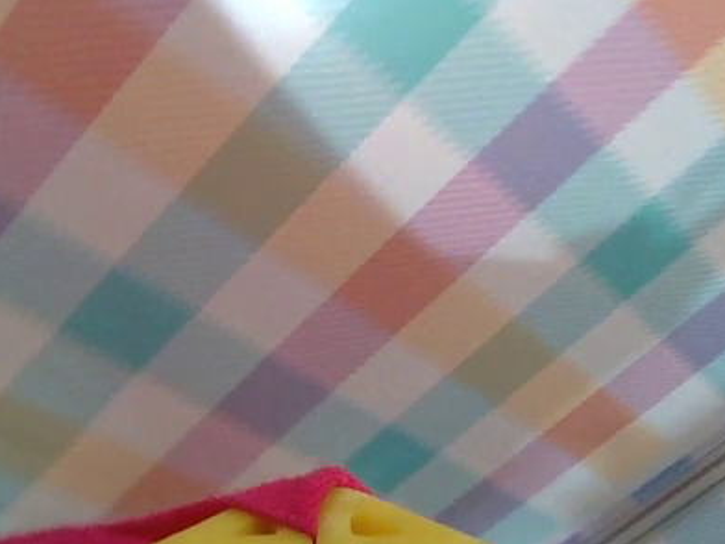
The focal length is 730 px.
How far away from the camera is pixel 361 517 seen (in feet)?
0.270

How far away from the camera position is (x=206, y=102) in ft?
1.753

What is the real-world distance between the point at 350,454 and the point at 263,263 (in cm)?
27.7

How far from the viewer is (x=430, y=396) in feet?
2.559

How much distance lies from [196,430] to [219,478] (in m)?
0.080

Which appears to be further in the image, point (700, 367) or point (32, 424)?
point (700, 367)

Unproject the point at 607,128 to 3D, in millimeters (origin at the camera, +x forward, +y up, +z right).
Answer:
(638, 124, 210)

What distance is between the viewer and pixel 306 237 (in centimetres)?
62.6

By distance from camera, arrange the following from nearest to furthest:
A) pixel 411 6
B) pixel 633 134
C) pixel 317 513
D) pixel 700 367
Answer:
pixel 317 513 < pixel 411 6 < pixel 633 134 < pixel 700 367

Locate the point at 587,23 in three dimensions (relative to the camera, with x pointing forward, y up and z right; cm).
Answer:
(57.5, 19.5, 17.5)

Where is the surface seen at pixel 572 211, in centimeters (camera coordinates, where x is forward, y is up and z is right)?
(68.3, 5.6, 19.2)

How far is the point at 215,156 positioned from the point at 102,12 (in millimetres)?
135

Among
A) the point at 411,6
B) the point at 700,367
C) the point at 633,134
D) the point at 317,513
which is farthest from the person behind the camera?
the point at 700,367

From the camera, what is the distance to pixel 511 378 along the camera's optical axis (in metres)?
0.796

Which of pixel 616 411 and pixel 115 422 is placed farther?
pixel 616 411

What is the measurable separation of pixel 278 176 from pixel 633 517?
71.7 centimetres

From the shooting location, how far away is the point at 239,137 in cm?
55.7

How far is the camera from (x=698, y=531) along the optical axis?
96.6 cm

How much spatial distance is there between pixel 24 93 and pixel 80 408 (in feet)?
1.018

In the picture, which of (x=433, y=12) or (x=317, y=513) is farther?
(x=433, y=12)

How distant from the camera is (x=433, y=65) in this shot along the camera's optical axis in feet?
1.852

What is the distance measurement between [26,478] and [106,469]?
0.254 feet

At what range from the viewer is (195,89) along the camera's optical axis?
52.7 cm
